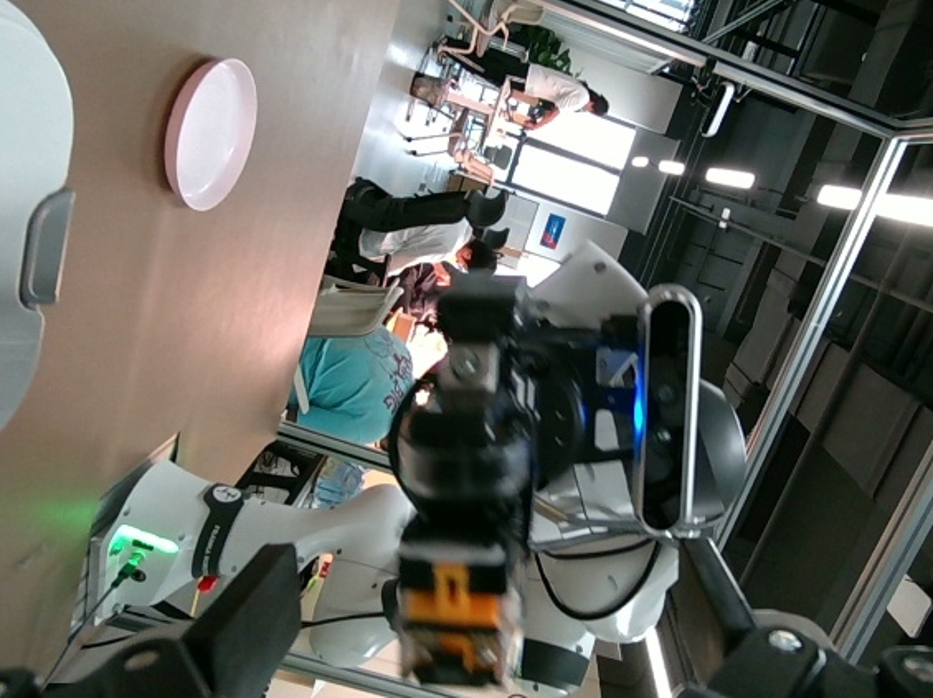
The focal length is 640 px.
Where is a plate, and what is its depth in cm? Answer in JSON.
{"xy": [215, 111], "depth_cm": 73.3}
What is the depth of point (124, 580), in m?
0.826
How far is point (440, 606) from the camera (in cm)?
20.3
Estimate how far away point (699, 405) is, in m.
0.296
